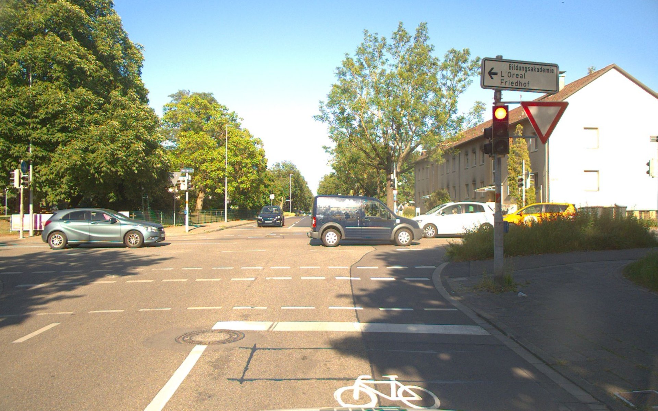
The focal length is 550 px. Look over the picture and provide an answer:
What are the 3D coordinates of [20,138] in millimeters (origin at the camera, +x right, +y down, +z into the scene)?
(-16814, -3241, 29644)

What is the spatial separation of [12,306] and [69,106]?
22565 millimetres

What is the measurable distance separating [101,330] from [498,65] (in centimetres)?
743

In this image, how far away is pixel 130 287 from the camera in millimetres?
10539

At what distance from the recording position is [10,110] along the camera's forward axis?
2829 cm

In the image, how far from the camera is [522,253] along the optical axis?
555 inches

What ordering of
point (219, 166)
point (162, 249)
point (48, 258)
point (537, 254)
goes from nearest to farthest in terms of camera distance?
point (537, 254), point (48, 258), point (162, 249), point (219, 166)

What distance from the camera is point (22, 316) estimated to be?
7951mm

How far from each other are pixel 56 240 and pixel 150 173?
11.8 meters

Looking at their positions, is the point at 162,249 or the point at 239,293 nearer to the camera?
the point at 239,293

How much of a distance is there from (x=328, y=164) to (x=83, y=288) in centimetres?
6376

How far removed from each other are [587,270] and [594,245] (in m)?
3.99

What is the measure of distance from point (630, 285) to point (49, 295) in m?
9.94

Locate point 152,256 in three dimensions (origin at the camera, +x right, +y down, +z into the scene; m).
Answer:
(-5.54, 1.59, 16.86)

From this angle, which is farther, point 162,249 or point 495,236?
point 162,249

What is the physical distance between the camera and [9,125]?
27885 millimetres

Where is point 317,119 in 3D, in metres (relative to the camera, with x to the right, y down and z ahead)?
(-1.18, -5.59, 38.99)

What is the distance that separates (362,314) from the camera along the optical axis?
769cm

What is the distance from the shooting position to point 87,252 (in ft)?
60.7

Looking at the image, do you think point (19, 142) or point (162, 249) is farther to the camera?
point (19, 142)

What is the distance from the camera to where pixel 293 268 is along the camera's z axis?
13076mm

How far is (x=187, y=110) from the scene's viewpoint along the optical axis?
5301cm

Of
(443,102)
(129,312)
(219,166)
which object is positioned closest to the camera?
(129,312)
